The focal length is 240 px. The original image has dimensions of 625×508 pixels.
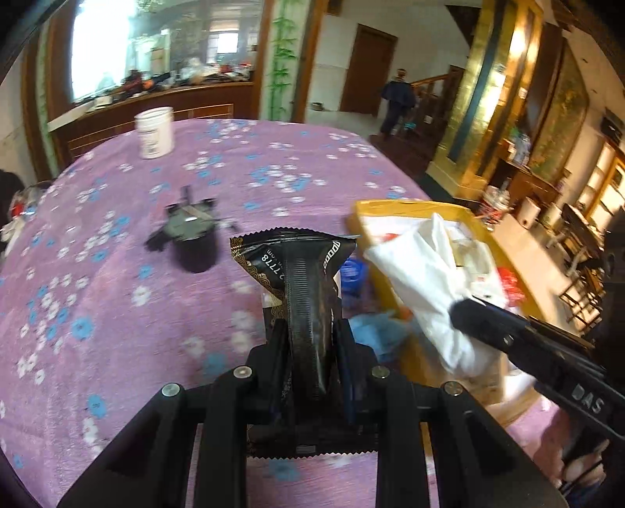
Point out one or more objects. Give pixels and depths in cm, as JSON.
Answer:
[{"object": "black snack packet", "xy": [301, 273], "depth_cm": 11.9}, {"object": "blue box", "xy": [351, 273], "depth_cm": 24.5}, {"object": "white jar", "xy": [153, 131], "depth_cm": 37.5}, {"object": "small blue cloth", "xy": [371, 329], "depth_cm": 19.0}, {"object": "round table", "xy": [117, 313], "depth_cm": 18.8}, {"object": "black cup", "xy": [191, 241], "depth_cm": 21.2}]

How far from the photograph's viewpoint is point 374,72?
3.580 metres

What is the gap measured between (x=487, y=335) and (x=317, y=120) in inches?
159.49

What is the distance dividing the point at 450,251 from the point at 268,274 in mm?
117

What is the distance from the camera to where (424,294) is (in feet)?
0.416

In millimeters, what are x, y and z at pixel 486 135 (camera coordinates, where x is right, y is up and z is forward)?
(1458, 1057, 1386)

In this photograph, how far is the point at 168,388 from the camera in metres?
0.064

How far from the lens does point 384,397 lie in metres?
0.066

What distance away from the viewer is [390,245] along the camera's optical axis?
0.481ft

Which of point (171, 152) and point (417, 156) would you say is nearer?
point (171, 152)

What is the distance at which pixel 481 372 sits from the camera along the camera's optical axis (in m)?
0.102

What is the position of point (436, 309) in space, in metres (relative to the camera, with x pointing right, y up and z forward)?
(0.071, -0.026, 0.121)

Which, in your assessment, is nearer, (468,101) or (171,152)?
(171,152)

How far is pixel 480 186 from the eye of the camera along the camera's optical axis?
6.003ft

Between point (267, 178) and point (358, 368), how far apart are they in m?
0.385

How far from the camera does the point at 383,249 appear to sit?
146mm

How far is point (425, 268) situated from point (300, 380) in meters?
0.099

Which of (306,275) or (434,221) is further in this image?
(434,221)
